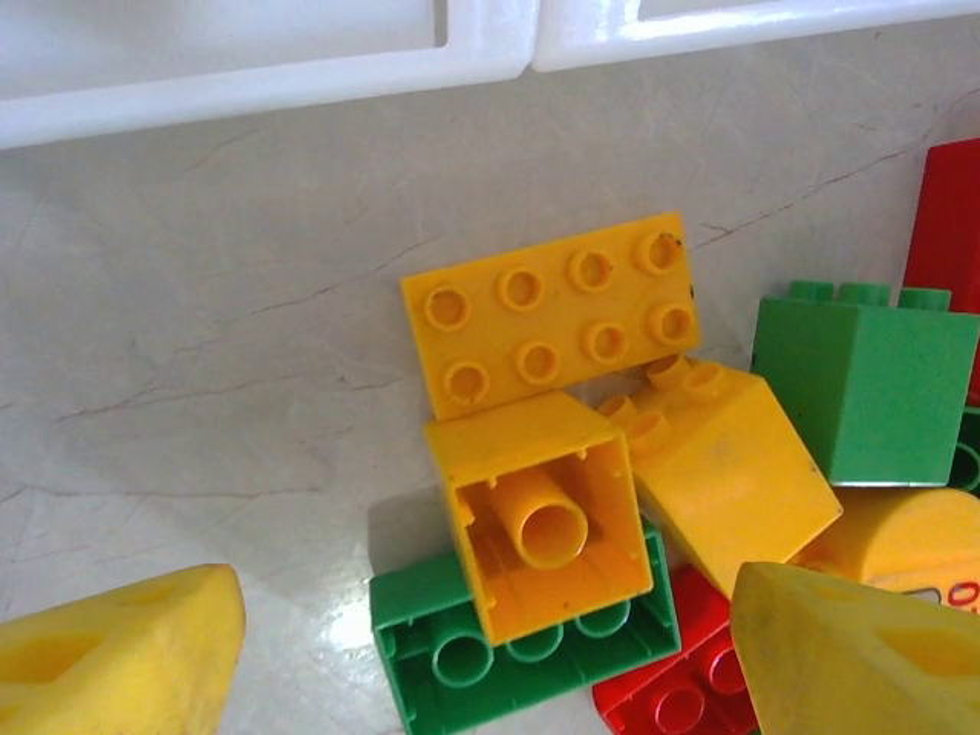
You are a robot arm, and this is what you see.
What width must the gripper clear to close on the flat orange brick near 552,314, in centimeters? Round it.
Something like 3 centimeters.
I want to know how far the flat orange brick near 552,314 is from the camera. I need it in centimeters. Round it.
About 13 centimeters.
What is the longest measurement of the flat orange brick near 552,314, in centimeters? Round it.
I'd say 6 centimeters.
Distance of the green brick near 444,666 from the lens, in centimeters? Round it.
About 13 centimeters from the camera.
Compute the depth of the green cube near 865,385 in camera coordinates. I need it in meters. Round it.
0.12 meters or so.
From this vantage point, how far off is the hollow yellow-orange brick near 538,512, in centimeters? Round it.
Maybe 11 centimeters.
